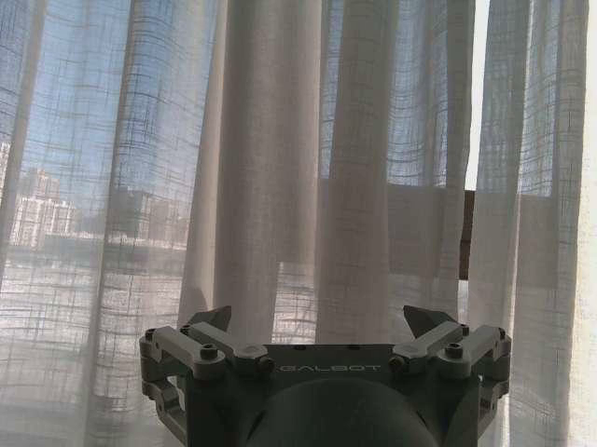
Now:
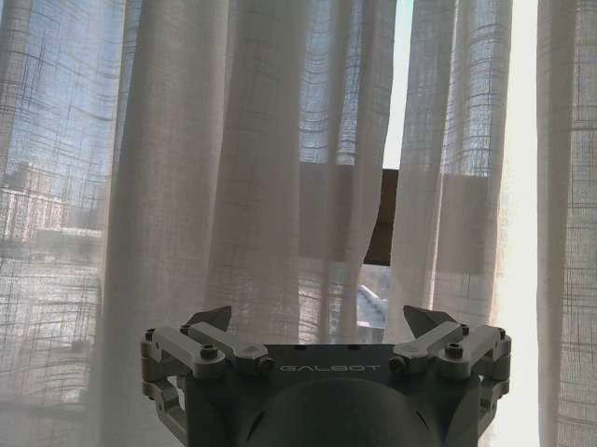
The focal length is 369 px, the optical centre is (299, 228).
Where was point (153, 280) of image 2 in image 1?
[255, 294]
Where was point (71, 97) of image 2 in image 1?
[178, 130]
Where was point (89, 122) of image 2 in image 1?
[190, 151]
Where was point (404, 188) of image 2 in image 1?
[480, 211]
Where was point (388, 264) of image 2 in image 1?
[467, 278]
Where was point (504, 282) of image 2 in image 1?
[583, 297]
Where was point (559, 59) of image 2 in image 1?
out of view
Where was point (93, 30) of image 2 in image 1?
[195, 69]
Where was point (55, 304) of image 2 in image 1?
[166, 316]
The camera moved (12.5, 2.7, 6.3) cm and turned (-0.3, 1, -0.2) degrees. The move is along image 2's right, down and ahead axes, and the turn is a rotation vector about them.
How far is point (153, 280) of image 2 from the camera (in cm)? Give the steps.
In image 1: (255, 294)
Lens distortion: small
Corrected for the turn = (255, 294) rotated by (0.3, -1, 0.2) degrees = (248, 292)
Shift in x = 248 - 153 = 95 px
Pixels from centre = 248 - 299 = -51 px
Depth = (focal length * move right - pixels from centre * move ahead) / shift = (369 * 12.5 - (-51) * 6.3) / 95 = (4612.5 - (-321.3)) / 95 = 4933.8 / 95 = 51.9 cm
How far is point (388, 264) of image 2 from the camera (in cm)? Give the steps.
In image 1: (467, 278)
Lens distortion: small
Corrected for the turn = (467, 278) rotated by (0.3, -1, 0.2) degrees = (459, 276)
Shift in x = 459 - 388 = 71 px
Pixels from centre = 459 - 299 = 160 px
Depth = (focal length * move right - pixels from centre * move ahead) / shift = (369 * 12.5 - 160 * 6.3) / 71 = (4612.5 - 1008) / 71 = 3604.5 / 71 = 50.8 cm
